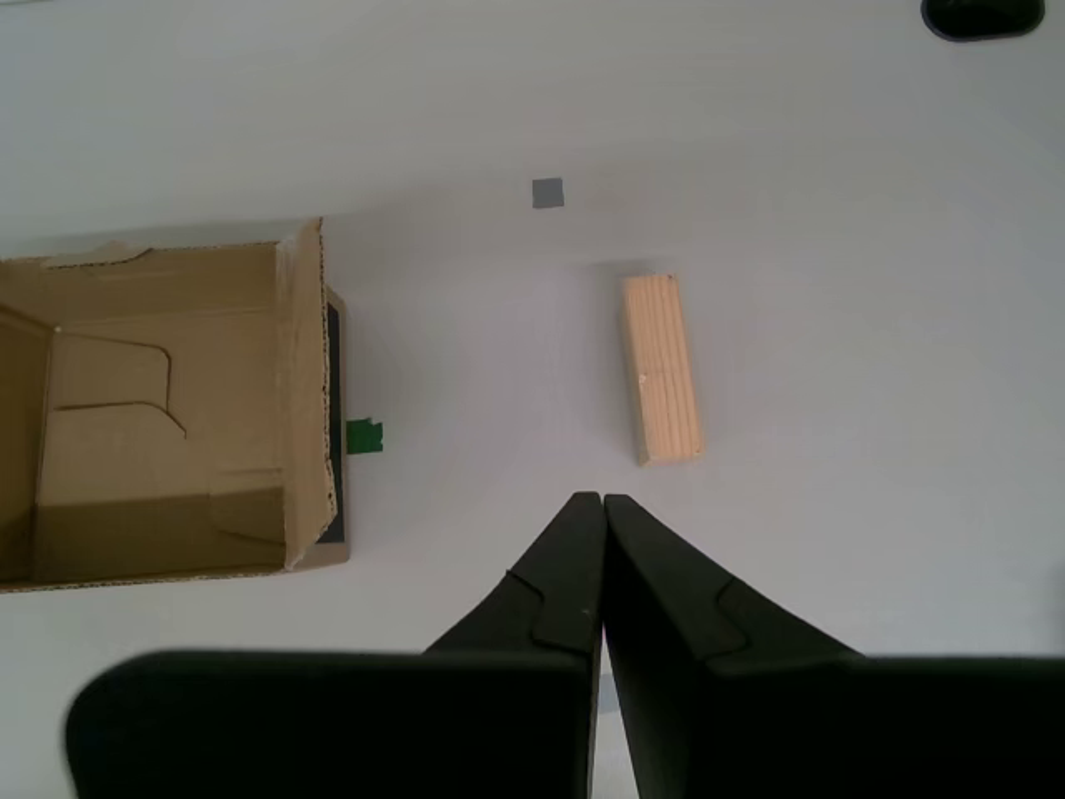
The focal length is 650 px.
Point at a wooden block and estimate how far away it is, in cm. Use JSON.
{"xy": [659, 365], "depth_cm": 42.8}
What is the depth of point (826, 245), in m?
0.50
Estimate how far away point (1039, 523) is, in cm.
45.9
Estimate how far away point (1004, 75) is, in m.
0.52
